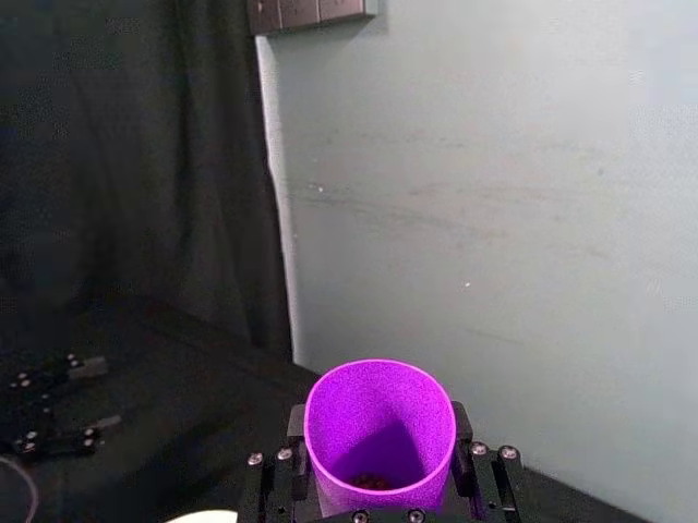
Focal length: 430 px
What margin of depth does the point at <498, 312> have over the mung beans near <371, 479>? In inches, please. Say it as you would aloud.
twenty-one inches
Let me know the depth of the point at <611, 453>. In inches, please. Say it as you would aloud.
twenty-seven inches
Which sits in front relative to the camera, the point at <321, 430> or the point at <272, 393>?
the point at <321, 430>
